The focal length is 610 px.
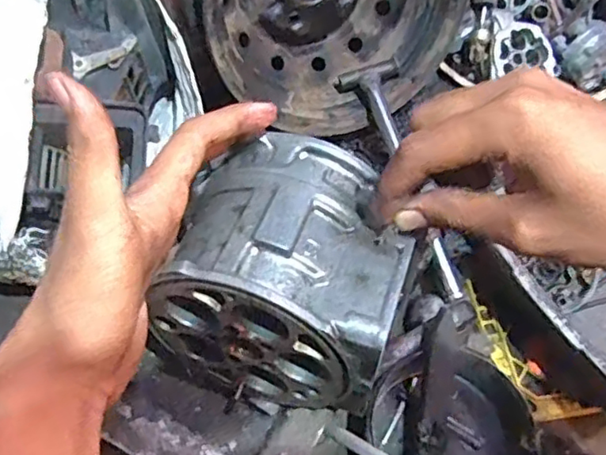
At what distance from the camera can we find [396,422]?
74.7 cm

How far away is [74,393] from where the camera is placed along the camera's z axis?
237 mm

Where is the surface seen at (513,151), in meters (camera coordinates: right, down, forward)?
(0.085, -0.031, 0.245)

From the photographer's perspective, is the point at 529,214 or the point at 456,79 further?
the point at 456,79

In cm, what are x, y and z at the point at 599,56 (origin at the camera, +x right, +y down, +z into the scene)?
(42.1, -24.3, 86.1)

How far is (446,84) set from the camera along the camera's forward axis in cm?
94.0

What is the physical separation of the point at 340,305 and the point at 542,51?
0.76m

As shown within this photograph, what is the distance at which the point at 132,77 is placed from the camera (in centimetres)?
77.3

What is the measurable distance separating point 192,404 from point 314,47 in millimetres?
675

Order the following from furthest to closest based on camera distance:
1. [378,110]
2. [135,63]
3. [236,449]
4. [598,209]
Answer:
[378,110] → [135,63] → [236,449] → [598,209]

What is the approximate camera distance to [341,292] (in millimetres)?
286

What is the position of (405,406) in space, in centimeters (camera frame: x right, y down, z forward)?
(12.6, 22.1, 74.9)

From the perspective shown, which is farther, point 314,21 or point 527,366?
point 314,21

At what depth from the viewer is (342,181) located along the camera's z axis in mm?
325

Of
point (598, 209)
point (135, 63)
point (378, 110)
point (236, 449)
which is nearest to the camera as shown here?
point (598, 209)

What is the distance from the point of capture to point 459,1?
0.82m

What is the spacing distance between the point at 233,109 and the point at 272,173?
0.123 feet

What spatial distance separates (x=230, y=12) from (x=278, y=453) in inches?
25.13

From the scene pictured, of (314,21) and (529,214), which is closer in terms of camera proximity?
(529,214)

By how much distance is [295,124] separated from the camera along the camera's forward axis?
2.716ft

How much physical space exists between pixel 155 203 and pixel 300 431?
0.16 meters

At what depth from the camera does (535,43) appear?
891 mm

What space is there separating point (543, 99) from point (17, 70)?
56.7cm
